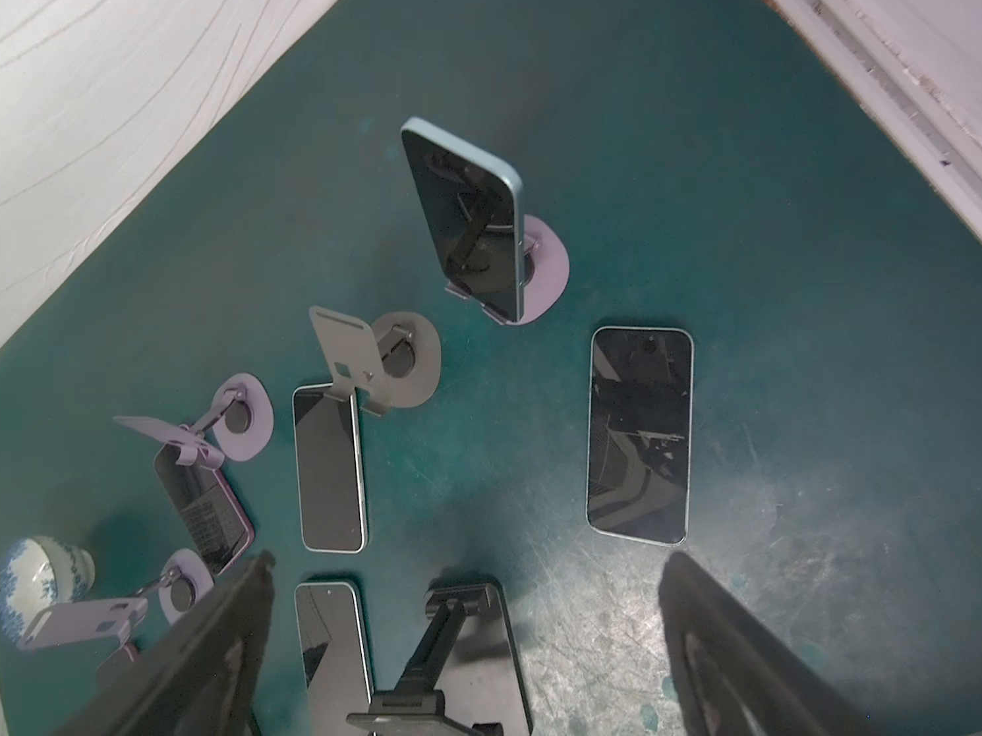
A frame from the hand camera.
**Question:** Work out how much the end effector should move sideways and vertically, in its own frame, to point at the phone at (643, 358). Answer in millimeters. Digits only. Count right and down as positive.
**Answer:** [+139, +82]

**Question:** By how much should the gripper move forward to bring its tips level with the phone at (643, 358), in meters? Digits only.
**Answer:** 0.233

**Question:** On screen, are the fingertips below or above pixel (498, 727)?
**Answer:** above

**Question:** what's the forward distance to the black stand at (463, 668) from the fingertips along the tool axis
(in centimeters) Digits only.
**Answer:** 14.9

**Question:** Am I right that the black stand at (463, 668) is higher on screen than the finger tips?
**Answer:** no

